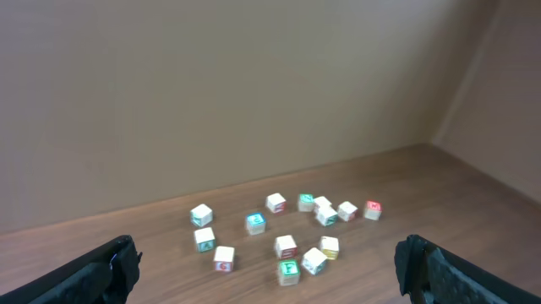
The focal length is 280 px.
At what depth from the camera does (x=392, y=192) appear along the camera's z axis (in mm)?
737

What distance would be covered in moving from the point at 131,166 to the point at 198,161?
0.441 feet

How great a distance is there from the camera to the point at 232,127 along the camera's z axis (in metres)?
0.607

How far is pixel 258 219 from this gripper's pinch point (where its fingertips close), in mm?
474

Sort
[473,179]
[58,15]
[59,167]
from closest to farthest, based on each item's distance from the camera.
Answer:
[58,15] → [59,167] → [473,179]

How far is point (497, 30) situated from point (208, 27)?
88.7 centimetres

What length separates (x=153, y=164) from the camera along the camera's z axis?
0.563 meters

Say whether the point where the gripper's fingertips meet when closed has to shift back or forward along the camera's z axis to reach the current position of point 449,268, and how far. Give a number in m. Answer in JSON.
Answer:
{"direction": "back", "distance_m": 0.024}

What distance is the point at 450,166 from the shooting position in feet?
2.941

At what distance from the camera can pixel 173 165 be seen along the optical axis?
1.927 ft

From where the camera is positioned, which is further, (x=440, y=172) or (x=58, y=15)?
(x=440, y=172)

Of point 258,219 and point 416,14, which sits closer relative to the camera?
point 258,219

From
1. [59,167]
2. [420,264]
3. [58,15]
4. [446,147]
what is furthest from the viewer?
[446,147]

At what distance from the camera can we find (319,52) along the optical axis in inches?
23.88

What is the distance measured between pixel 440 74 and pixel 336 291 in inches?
29.33

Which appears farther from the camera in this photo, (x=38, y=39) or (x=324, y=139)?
(x=324, y=139)

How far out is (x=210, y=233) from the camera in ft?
1.688

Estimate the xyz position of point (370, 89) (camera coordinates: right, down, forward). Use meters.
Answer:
(0.269, -0.171, 0.745)

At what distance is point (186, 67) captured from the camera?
0.493m

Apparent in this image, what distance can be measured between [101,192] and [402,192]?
726 millimetres

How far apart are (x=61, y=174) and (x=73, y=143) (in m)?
0.068

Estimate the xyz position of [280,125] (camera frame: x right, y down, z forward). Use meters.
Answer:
(0.020, -0.066, 0.664)

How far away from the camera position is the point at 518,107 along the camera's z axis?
0.807m

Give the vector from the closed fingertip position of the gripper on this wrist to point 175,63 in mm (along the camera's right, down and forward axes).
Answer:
(-169, -191, 386)

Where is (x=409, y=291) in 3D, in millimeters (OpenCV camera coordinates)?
(46, 46, 91)

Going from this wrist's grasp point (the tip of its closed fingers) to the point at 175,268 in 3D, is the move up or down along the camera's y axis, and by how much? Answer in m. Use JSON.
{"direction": "down", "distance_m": 0.169}

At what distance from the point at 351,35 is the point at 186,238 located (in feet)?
1.849
